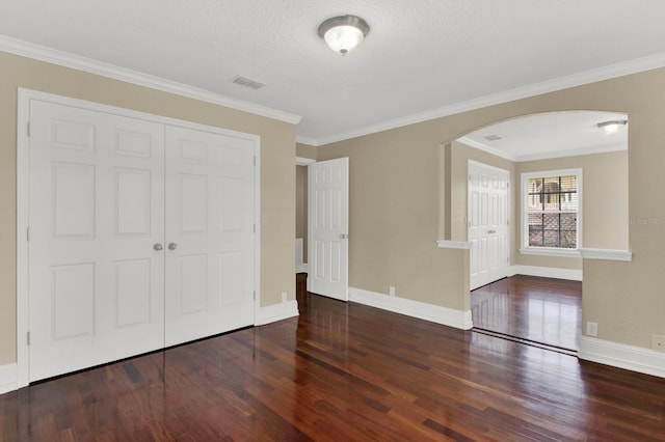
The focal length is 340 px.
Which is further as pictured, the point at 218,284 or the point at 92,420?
the point at 218,284

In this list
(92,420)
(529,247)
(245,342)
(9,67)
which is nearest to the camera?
(92,420)

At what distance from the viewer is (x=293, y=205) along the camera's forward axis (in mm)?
4277

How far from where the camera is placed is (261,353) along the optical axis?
313 centimetres

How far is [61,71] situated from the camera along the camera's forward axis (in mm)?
2695

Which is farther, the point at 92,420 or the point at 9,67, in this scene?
the point at 9,67

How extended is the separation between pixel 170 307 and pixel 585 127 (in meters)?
5.79

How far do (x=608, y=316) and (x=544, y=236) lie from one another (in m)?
4.51

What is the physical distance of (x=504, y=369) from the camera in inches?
110

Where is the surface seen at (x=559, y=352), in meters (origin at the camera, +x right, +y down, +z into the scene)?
(2.10, 1.22, 3.16)

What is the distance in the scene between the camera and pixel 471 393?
242 centimetres

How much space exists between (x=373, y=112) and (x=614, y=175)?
498 centimetres

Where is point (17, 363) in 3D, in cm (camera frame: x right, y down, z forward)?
(-231, 105, 250)

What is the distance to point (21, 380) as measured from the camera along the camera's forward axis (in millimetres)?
2506

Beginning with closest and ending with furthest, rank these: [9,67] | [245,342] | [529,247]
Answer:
[9,67], [245,342], [529,247]

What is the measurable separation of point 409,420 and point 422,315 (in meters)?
2.20

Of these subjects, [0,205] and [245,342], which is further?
[245,342]

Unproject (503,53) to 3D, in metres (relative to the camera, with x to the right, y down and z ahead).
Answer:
(1.33, -1.31, 2.66)

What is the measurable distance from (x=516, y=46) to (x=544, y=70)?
59 centimetres

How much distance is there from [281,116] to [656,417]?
13.6ft

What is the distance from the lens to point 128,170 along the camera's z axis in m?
3.00

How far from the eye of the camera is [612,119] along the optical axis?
4.50 meters

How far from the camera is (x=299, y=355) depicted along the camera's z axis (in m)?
3.08
